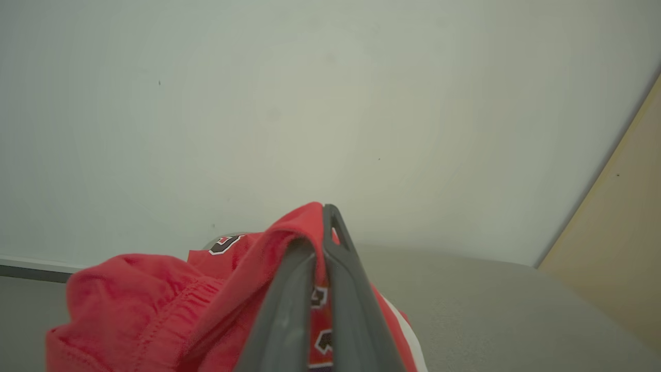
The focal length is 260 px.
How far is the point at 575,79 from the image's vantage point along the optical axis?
2.055ft

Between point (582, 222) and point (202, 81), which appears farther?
point (582, 222)

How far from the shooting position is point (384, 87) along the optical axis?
0.592 metres

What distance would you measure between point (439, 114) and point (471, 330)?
0.498 metres

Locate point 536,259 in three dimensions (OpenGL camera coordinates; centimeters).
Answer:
(78.2, -20.5, -92.3)

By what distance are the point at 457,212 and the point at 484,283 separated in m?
0.258

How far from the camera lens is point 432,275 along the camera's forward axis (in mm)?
568

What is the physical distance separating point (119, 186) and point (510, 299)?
95.0 cm

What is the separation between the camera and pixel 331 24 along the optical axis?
1.721 ft

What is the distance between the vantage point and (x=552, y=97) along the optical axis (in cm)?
64.5

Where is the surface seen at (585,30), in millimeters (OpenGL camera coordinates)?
(622, 427, -560)

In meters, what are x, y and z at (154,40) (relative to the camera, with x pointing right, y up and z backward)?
(-0.363, 0.338, -0.491)

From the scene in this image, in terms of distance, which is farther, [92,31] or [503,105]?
[503,105]

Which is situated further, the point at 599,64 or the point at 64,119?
the point at 599,64

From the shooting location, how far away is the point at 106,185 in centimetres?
58.6

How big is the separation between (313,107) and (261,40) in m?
0.174

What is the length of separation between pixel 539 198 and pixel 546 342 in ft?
1.810

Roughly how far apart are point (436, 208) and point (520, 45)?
45.3 centimetres

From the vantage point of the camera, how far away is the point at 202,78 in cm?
53.5

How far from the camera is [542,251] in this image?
2.985 feet

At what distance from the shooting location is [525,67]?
59.7 centimetres
